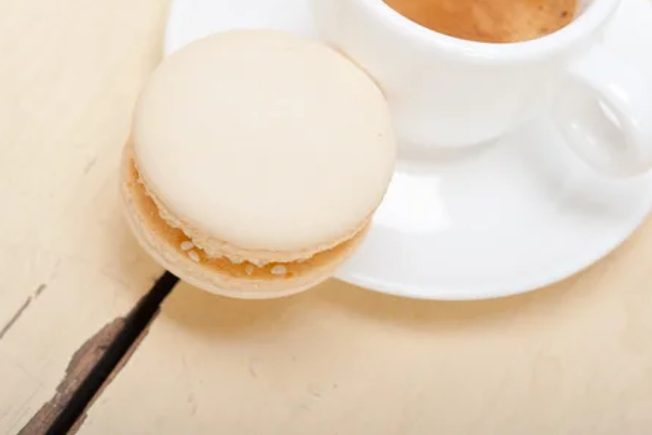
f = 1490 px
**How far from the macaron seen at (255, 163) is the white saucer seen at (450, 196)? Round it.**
Around 6 centimeters.

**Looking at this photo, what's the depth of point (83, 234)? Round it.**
Around 30 centimeters.

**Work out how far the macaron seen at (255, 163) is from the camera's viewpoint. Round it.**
Around 26 centimeters.

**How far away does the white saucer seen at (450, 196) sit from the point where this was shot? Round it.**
Around 30 centimeters.

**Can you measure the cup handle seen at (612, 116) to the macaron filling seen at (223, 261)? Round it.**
Around 8 centimeters.

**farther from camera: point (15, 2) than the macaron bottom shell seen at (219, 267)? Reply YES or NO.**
YES.

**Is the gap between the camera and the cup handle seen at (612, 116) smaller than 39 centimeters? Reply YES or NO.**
YES.

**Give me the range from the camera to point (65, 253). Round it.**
Around 30 centimeters.

